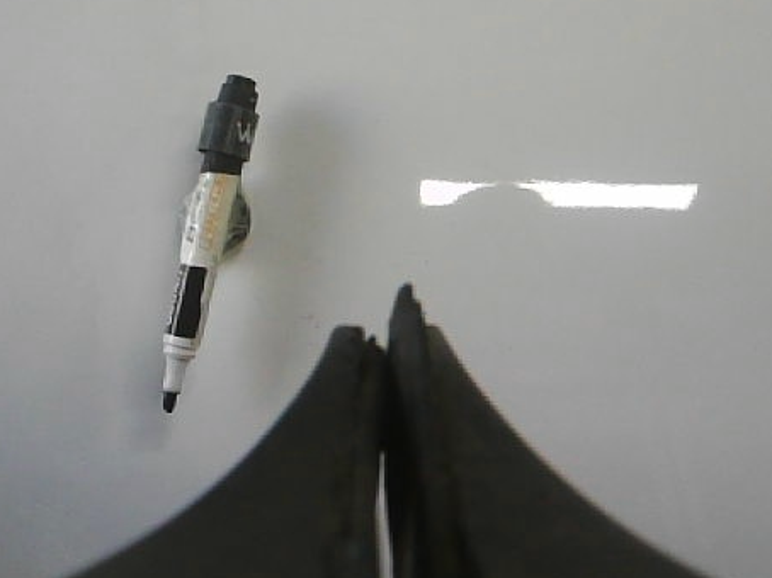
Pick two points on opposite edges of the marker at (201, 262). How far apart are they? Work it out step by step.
True span: about 14.1 cm
Edge pixels: (171, 411), (240, 74)
Span in the image = sqrt((240 - 171)^2 + (411 - 74)^2) = 344 px
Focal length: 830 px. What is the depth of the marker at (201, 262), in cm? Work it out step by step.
Distance from the camera = focal length * true span / span in the image = 830 * 14.1 / 344 = 34.0 cm
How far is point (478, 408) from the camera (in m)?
0.097
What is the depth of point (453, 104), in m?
0.370
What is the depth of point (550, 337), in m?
0.360
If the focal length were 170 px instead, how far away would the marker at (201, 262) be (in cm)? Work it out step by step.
Distance from the camera = focal length * true span / span in the image = 170 * 14.1 / 344 = 7.0 cm
